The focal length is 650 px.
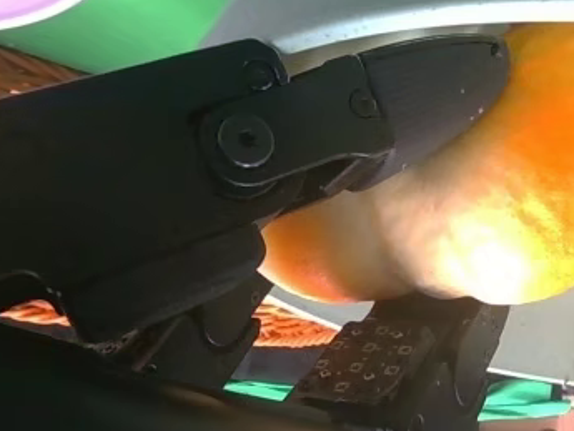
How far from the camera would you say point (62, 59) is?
25.8 cm

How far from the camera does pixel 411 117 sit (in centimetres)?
9.0

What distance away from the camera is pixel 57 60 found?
26.1 cm

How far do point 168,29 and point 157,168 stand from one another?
6.50 inches

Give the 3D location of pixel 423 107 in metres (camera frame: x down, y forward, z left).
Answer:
(-0.015, 0.091, -0.019)

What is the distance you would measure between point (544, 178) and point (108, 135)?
0.064 meters

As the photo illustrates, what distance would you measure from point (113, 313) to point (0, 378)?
0.015 meters

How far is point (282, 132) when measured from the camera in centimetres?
8.1

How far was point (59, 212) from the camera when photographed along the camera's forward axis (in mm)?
72

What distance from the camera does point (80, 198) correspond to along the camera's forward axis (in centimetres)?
7.3

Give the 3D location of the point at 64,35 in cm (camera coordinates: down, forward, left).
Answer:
(-6.1, 24.2, 7.6)

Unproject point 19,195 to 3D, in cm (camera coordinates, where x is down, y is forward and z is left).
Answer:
(-0.2, 7.1, 2.7)

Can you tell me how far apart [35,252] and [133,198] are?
0.45 inches

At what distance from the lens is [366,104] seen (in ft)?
0.285

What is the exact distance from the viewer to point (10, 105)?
0.239ft

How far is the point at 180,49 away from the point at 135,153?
17.3cm

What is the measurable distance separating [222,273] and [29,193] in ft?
0.072

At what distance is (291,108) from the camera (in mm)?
82
